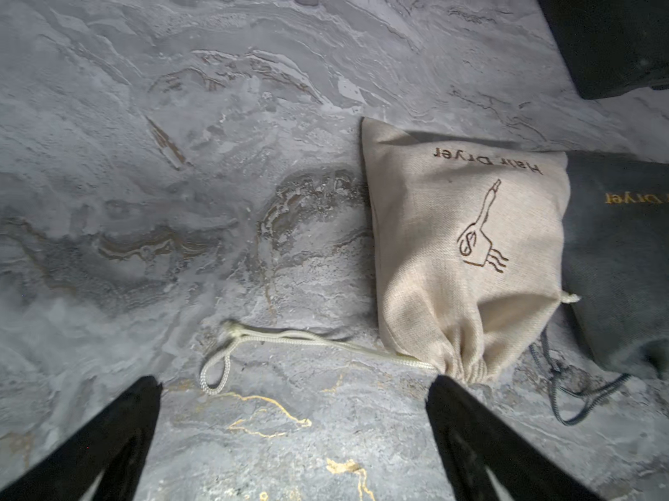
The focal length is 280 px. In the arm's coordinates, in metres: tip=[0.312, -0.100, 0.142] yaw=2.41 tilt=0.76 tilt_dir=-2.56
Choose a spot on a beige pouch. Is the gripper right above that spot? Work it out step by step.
Beige pouch: at (468, 204)
Where the gripper would land: (258, 352)
Gap right in the image ≈ 0.146 m
Gap up in the image ≈ 0.100 m
Image right, in the arm's axes = (cos(yaw), sin(yaw)) = (cos(2.41), sin(2.41)) = (-0.744, 0.668)
Image up, in the arm's axes = (-sin(yaw), cos(yaw)) = (-0.668, -0.744)
Move = gap right · image right + gap up · image up = 0.146 · (-0.744, 0.668) + 0.100 · (-0.668, -0.744) = (-0.175, 0.023) m
Target = tip + move = (0.312, -0.100) + (-0.175, 0.023) = (0.137, -0.077) m
Distance to move = √((-0.175)² + 0.023²) = 0.177 m
Lined up (within 0.02 m)? 0.177 ≥ 0.02, so no
